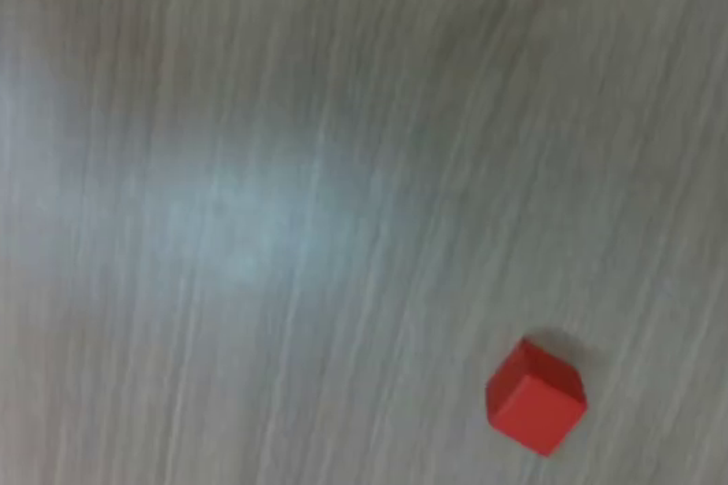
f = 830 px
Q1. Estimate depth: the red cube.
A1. about 28.8 cm

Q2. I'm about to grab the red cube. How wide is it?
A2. about 3.4 cm

